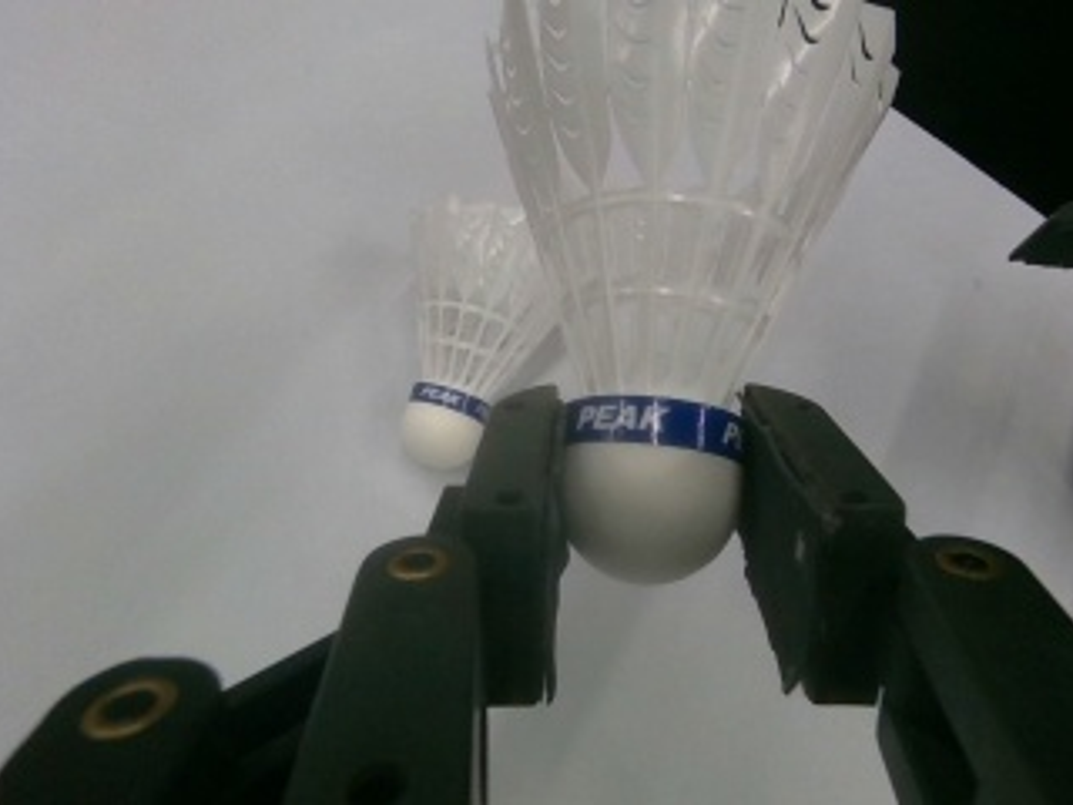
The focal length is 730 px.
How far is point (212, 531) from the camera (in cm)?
20.7
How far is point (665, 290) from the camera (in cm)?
8.5
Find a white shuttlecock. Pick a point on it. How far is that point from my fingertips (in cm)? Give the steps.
Where the fingertips would meet: at (647, 444), depth: about 11.2 cm
White shuttlecock: at (484, 293), depth: about 22.0 cm
Forward = object depth - fingertip depth = 22.0 - 11.2 = 10.8 cm
Right of the fingertips: about -3.9 cm
Down from the fingertips: about -3.9 cm
Straight-line distance = sqrt(forward^2 + right^2 + down^2) = sqrt(10.8^2 + (-3.9)^2 + (-3.9)^2) = 12.1 cm
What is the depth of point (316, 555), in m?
0.212
